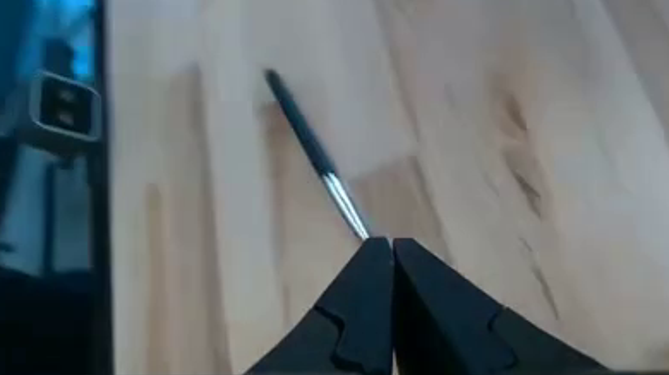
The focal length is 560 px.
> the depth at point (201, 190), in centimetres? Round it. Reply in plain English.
It's roughly 33 centimetres from the lens.
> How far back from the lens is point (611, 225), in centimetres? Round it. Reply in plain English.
Approximately 20 centimetres.
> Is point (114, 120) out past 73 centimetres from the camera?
No.
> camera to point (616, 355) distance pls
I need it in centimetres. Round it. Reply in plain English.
I'd estimate 19 centimetres.
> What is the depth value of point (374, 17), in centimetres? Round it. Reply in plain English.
28 centimetres, roughly.
